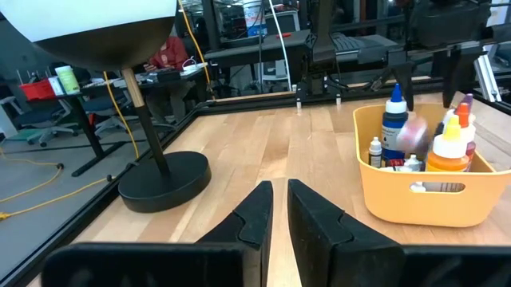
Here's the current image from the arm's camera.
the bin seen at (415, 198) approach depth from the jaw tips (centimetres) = 14
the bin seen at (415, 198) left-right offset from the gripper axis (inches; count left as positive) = -6
